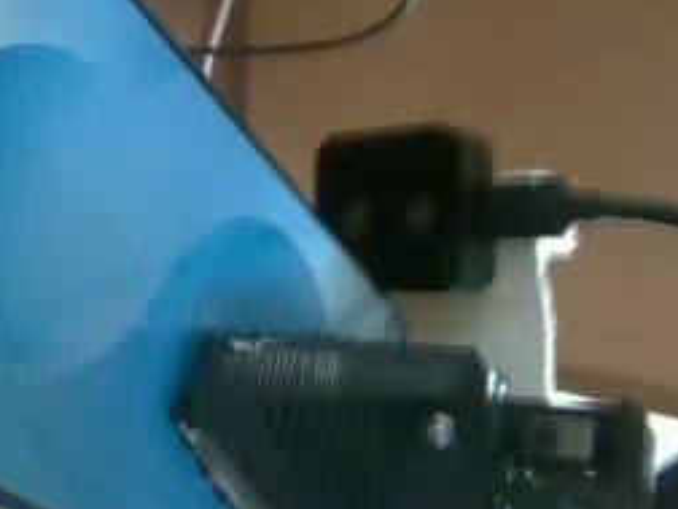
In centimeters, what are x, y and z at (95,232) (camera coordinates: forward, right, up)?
(12.1, -3.5, 0.3)

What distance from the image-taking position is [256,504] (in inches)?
5.74

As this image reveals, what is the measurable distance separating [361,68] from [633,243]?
0.971 ft

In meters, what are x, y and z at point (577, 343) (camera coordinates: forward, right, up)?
(0.912, 0.231, -0.086)

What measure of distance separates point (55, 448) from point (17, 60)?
2.05 inches

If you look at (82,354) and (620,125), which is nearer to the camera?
(82,354)

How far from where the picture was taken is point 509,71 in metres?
0.78

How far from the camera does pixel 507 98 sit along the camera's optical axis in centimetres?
79.7

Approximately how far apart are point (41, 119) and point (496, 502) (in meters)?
0.12

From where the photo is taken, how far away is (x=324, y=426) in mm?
158

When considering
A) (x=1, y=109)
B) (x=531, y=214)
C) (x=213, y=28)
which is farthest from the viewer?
(x=213, y=28)

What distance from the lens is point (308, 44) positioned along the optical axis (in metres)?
0.81

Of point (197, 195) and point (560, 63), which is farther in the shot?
point (560, 63)

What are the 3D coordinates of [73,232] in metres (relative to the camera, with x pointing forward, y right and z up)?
(0.117, -0.037, 0.003)

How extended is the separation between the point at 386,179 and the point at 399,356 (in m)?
0.07

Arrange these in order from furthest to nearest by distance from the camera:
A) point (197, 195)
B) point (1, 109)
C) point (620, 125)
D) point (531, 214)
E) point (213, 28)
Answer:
1. point (620, 125)
2. point (213, 28)
3. point (531, 214)
4. point (197, 195)
5. point (1, 109)

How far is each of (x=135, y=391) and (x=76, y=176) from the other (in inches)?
1.34

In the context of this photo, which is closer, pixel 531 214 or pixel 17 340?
pixel 17 340

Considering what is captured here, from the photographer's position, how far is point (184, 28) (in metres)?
0.66

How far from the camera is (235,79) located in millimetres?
803

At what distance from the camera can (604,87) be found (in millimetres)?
773

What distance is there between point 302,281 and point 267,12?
2.241ft

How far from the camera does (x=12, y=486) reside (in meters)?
0.11
